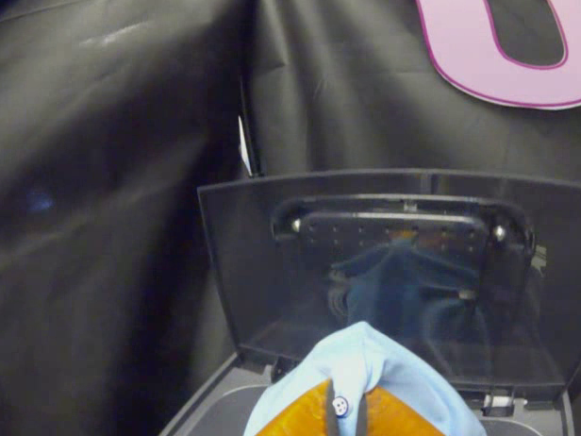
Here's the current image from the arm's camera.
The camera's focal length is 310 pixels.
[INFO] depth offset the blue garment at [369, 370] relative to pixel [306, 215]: -113 millimeters.
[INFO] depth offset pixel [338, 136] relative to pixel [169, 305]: 108 millimeters.
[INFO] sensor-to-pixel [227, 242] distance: 278 millimeters.
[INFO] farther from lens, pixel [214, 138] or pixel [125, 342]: Pixel [214, 138].
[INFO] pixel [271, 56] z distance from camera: 403 millimeters.
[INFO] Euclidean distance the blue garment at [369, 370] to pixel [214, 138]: 385 millimeters.
